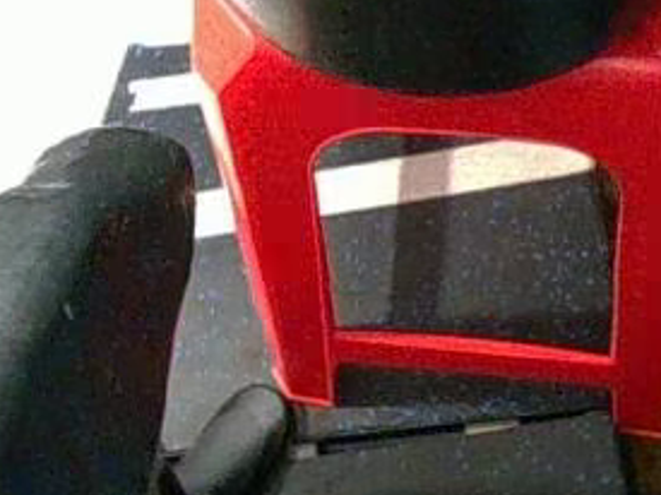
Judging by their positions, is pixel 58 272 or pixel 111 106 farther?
pixel 111 106

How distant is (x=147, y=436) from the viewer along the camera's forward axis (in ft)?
0.272

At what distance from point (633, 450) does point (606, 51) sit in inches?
16.62

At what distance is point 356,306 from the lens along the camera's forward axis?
85.7 centimetres

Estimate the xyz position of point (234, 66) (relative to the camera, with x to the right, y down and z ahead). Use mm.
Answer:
(-44, -84, 455)

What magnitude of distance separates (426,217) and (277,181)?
14.40 inches

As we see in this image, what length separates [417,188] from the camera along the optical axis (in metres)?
0.891

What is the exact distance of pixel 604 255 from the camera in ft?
2.626

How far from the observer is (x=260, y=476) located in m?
0.787

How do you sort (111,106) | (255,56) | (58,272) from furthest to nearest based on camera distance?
(111,106) → (255,56) → (58,272)

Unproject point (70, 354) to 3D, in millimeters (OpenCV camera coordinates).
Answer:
(-17, 7, 68)

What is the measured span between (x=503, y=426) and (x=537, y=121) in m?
0.374

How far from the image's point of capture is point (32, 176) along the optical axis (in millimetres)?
83

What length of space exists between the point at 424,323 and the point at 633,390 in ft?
0.680

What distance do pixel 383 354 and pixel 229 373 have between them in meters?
0.181

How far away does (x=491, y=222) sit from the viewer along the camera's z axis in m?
0.850

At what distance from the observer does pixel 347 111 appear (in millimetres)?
465

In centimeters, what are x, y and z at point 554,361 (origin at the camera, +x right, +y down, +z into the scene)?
(15.4, 7.9, 66.2)

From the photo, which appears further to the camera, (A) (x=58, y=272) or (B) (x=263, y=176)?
(B) (x=263, y=176)

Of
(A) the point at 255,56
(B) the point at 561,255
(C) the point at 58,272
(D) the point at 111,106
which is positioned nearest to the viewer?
(C) the point at 58,272

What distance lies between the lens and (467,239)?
85.0cm

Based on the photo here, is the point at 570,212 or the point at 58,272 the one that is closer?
the point at 58,272

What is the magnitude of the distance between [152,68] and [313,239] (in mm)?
528
